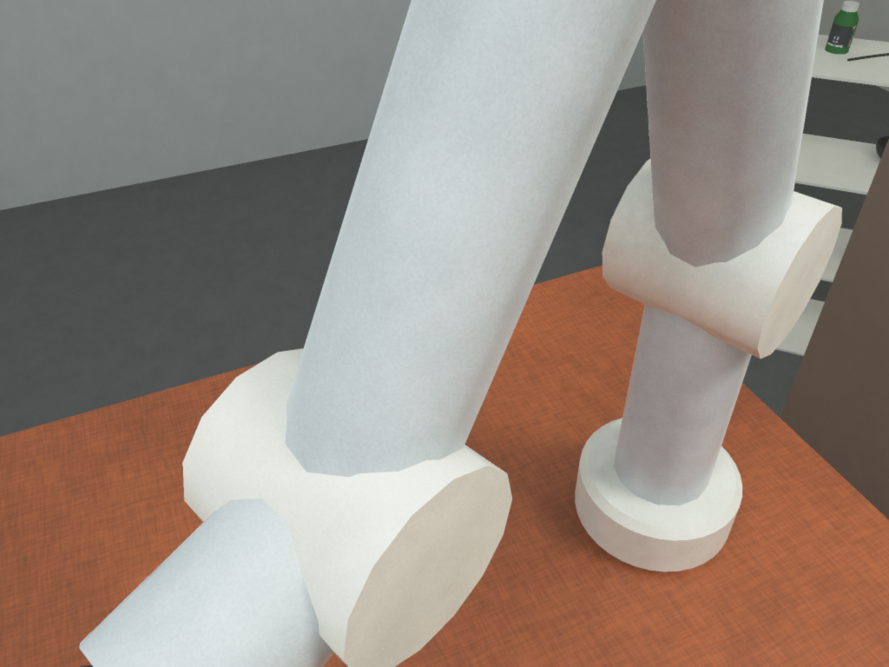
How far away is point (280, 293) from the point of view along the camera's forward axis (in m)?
2.127

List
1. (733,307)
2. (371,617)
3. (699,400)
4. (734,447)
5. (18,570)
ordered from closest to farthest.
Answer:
(371,617)
(733,307)
(699,400)
(18,570)
(734,447)

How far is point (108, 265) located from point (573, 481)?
2128mm

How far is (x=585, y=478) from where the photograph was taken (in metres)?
0.391

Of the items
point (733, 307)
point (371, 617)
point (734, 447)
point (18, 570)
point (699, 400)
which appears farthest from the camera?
point (734, 447)

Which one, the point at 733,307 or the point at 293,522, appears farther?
the point at 733,307

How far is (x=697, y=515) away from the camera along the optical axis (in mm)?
370

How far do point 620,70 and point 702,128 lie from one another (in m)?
0.080

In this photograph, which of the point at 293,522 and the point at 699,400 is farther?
the point at 699,400

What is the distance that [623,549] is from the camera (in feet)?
1.248

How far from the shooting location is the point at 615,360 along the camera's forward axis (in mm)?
508

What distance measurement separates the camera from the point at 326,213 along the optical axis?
2451 mm

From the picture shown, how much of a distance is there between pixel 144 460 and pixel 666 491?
297mm

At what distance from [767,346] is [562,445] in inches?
7.07

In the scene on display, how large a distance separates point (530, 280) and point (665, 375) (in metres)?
0.170

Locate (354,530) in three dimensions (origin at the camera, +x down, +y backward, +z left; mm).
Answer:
(46, -175, 21)

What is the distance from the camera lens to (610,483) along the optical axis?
386 mm

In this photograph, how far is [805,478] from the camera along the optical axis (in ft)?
1.410

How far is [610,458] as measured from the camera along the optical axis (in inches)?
15.68

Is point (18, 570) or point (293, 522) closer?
point (293, 522)

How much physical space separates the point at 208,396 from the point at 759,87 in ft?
1.257

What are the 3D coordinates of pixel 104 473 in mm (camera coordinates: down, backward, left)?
(82, -441, 199)

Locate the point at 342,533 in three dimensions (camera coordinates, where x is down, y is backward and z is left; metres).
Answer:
(0.047, -0.176, 0.024)
